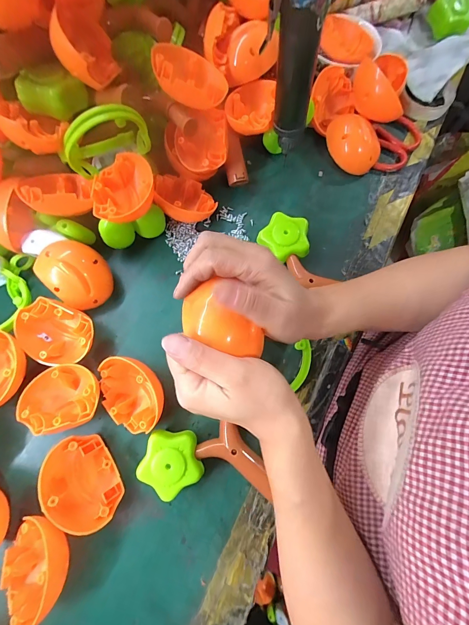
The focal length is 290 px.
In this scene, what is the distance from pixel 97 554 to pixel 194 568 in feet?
0.349

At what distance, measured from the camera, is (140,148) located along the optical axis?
368 millimetres

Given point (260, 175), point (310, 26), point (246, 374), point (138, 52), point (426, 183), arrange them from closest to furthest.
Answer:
point (246, 374)
point (310, 26)
point (138, 52)
point (260, 175)
point (426, 183)

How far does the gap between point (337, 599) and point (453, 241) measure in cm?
114.8

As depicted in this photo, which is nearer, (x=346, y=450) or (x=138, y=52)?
(x=346, y=450)

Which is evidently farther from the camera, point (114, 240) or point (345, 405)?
point (114, 240)

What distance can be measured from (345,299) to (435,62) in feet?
1.806

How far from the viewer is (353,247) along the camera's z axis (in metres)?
0.416

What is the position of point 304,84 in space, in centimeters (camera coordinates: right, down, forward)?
(7.4, -24.1, 30.8)

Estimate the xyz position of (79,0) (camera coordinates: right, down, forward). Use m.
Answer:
(-0.152, -0.307, 0.286)

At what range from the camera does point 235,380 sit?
0.618ft

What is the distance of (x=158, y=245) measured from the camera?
1.344 feet

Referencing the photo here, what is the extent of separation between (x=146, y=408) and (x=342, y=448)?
0.739ft

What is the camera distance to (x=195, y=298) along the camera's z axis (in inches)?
8.29

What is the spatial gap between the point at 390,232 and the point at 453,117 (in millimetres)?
954

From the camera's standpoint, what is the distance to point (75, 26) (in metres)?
0.296

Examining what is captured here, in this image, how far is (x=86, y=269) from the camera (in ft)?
1.149

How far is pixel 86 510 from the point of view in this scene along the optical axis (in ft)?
1.038

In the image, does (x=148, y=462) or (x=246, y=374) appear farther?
(x=148, y=462)

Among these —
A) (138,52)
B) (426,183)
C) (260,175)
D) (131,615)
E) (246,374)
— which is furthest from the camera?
(426,183)

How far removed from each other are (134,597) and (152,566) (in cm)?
3.2

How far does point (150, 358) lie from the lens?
36.9 centimetres

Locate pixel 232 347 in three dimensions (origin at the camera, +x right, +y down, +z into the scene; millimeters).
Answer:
(-2, 25, 207)
